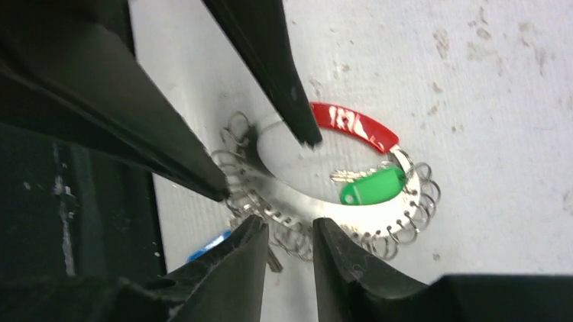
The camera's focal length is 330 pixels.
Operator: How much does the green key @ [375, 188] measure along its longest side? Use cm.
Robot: 5cm
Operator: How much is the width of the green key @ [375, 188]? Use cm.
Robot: 2cm
